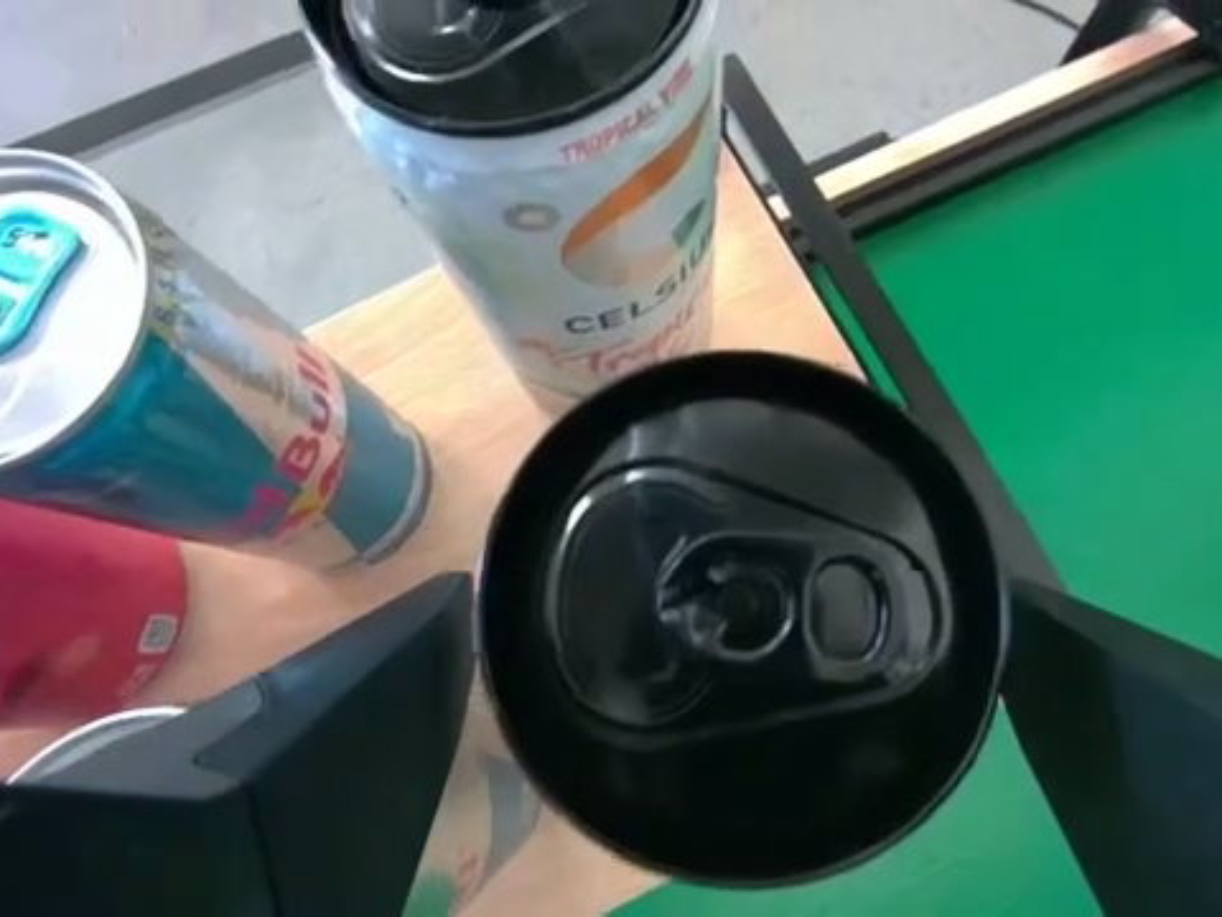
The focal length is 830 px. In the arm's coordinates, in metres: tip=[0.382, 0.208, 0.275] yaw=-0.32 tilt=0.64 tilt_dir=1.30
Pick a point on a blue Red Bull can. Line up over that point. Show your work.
Blue Red Bull can: at (146, 357)
Spot straight below the gripper: (735, 610)
Gap right in the picture ≈ -0.087 m
Gap up in the picture ≈ 0.037 m
Picture right, in the arm's axes = (cos(yaw), sin(yaw)) = (cos(-0.32), sin(-0.32)) = (0.949, -0.315)
Picture up, in the arm's axes = (-sin(yaw), cos(yaw)) = (0.315, 0.949)
Move = gap right · picture right + gap up · picture up = -0.087 · (0.949, -0.315) + 0.037 · (0.315, 0.949) = (-0.071, 0.063) m
Goal = tip + move = (0.382, 0.208) + (-0.071, 0.063) = (0.311, 0.271) m
Length of the move = √((-0.071)² + 0.063²) = 0.095 m
Lined up to begin with (within 0.02 m)? 0.095 ≥ 0.02, so no
